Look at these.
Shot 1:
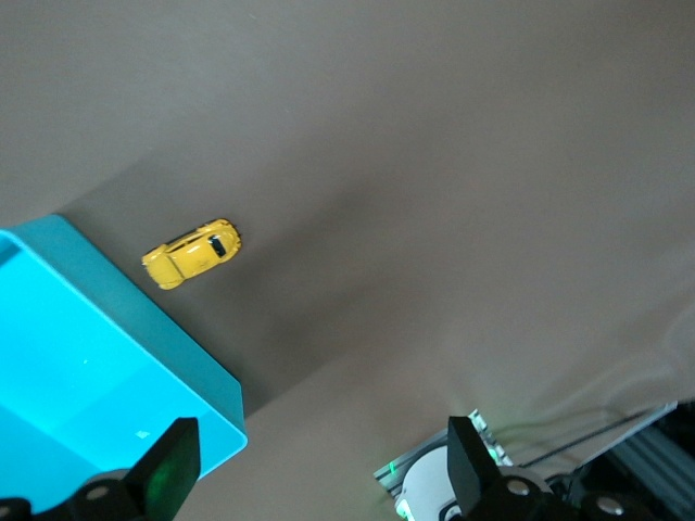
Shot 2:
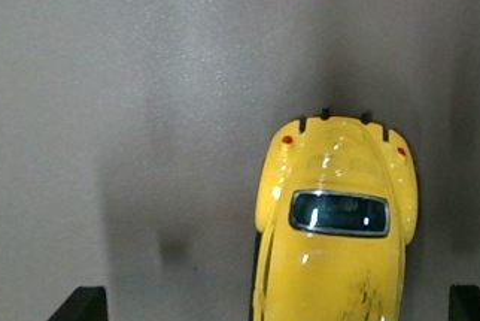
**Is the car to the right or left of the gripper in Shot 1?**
left

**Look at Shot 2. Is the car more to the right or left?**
right

